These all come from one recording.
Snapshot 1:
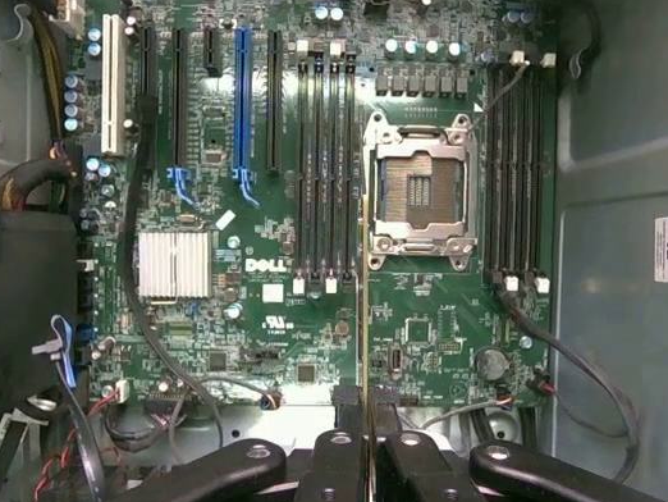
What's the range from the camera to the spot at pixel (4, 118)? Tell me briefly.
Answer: 27.6cm from the camera.
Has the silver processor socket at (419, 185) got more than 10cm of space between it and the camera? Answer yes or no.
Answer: Yes.
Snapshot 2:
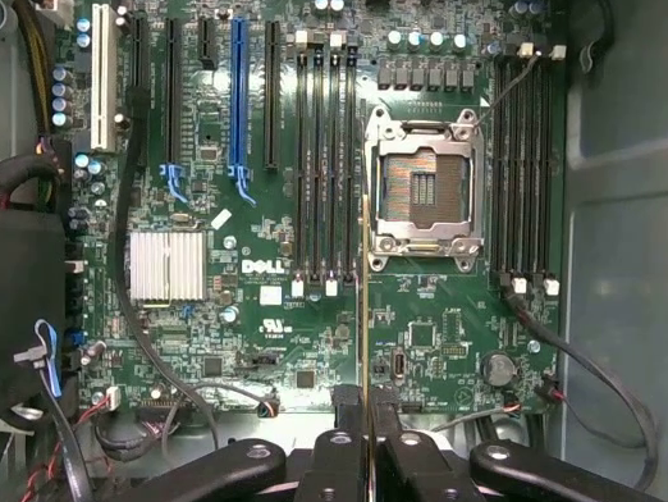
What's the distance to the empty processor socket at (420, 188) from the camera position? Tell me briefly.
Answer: 31.9cm.
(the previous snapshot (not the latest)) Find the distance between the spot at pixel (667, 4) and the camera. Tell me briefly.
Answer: Estimated at 23.5cm.
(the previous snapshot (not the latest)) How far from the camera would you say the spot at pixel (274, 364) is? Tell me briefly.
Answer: Estimated at 33.6cm.
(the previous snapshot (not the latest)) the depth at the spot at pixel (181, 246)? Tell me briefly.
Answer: Roughly 32.7cm from the viewpoint.
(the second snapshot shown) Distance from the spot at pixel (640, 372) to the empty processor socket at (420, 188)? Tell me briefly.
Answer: Looks like 15.6cm.
